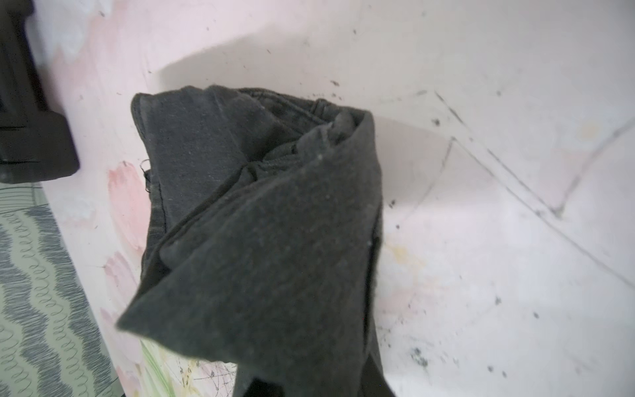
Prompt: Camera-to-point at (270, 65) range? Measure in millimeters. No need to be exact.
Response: 141

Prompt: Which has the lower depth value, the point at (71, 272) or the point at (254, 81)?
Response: point at (254, 81)

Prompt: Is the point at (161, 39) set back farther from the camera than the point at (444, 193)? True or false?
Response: True

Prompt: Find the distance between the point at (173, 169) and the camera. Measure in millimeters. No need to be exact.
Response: 139

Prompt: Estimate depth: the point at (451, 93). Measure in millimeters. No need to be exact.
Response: 107

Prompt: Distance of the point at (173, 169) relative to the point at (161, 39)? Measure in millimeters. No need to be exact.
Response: 112

